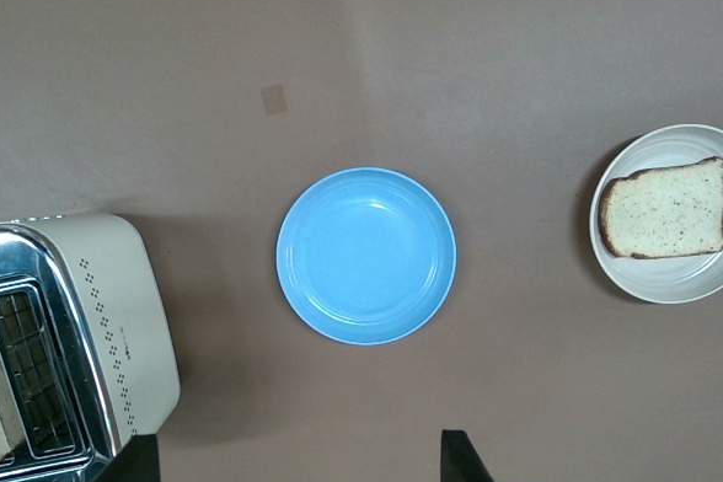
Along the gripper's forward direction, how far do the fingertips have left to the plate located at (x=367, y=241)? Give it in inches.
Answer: Approximately 15 in
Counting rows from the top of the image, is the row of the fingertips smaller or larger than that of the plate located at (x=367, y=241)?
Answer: Larger
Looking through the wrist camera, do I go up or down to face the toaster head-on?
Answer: Up
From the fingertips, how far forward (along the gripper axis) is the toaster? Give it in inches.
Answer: Approximately 8 in
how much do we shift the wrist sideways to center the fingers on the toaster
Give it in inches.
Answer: 8 in to the left
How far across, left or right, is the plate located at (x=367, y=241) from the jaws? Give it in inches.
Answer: 2 in to the right
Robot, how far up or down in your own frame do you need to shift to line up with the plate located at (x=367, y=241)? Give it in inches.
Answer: 2 in up
